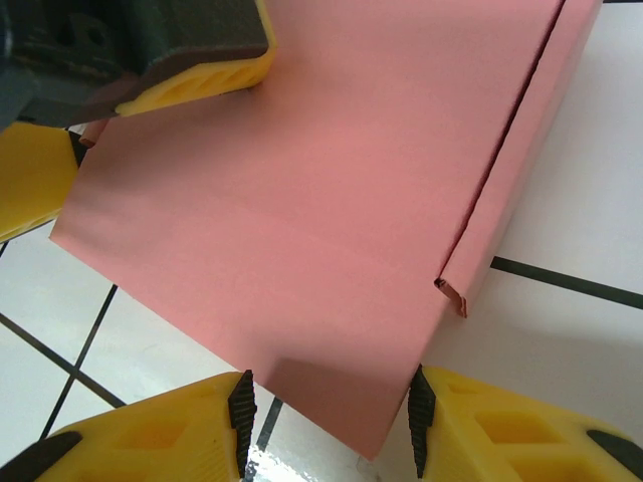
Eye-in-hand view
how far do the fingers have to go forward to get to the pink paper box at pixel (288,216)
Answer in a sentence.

The fingertips would draw even with the pink paper box at pixel (288,216) after a forward move of 3.1 cm.

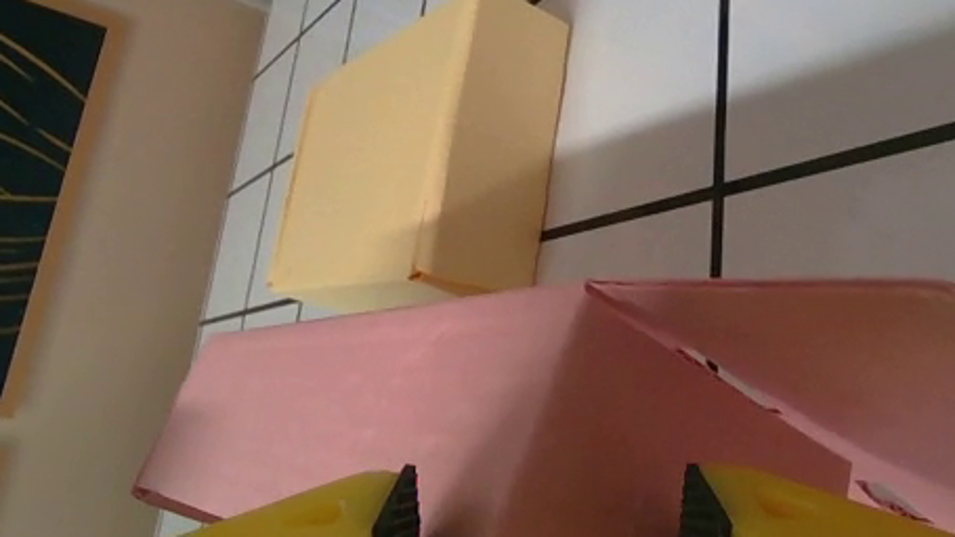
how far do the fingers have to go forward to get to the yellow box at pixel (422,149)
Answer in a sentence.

The fingertips would draw even with the yellow box at pixel (422,149) after a forward move of 18.8 cm.

